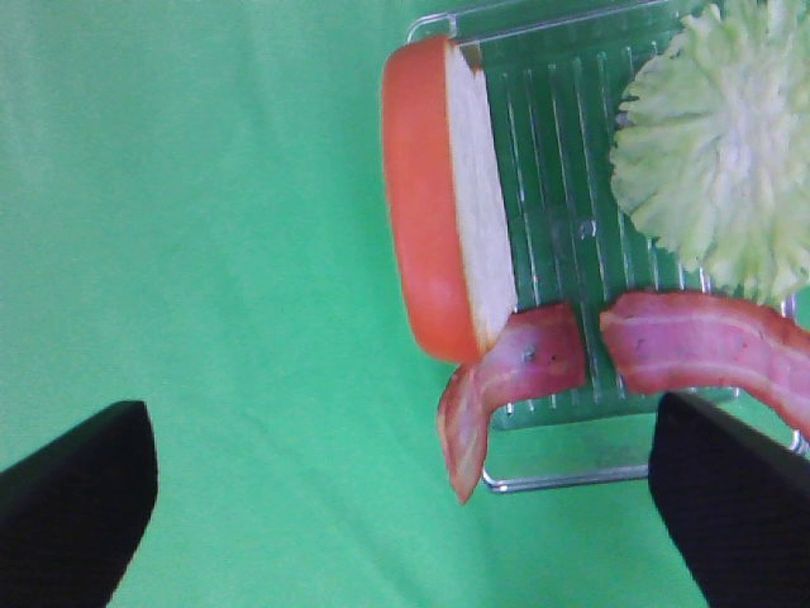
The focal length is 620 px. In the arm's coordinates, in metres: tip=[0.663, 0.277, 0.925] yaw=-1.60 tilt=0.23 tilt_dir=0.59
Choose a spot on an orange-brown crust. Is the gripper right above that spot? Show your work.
Orange-brown crust: at (414, 88)
Where the gripper would land: (426, 349)
Error right in the picture ≈ -0.005 m
Error up in the picture ≈ 0.073 m
Picture right, in the arm's axes = (cos(yaw), sin(yaw)) = (cos(-1.60), sin(-1.60)) = (-0.029, -1.000)
Picture up, in the arm's axes = (-sin(yaw), cos(yaw)) = (1.000, -0.029)
Move = error right * picture right + error up * picture up = -0.005 * (-0.029, -1.000) + 0.073 * (1.000, -0.029) = (0.073, 0.003) m
Goal = tip + move = (0.663, 0.277) + (0.073, 0.003) = (0.736, 0.280) m
Length of the move = sqrt(0.073^2 + 0.003^2) = 0.073 m
Lined up (within 0.02 m)? 0.073 >= 0.02, so no
